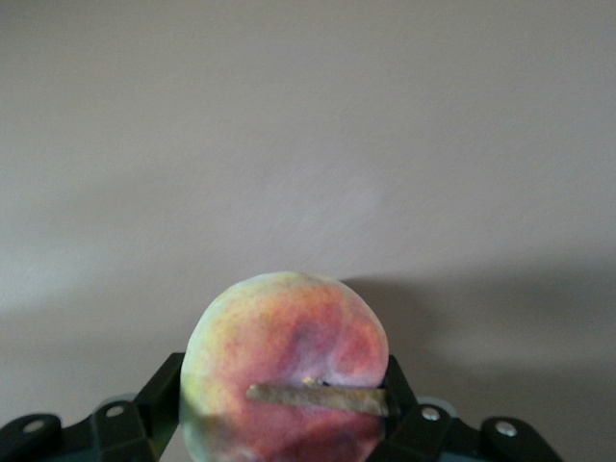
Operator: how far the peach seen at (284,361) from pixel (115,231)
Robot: 18.4 cm.
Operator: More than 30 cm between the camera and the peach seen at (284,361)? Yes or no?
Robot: No.
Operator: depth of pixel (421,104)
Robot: 19.5 cm.
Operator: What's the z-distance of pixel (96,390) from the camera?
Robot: 24.9 cm.
